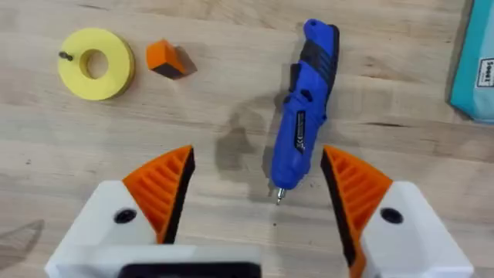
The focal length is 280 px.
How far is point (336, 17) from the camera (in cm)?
36.1
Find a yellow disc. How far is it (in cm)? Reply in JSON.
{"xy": [89, 39], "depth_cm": 34.6}
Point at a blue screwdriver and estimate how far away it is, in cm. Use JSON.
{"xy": [312, 72], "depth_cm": 32.9}
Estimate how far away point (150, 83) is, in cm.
36.6
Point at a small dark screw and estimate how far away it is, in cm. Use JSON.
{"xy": [62, 54], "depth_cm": 33.5}
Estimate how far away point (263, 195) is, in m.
0.379
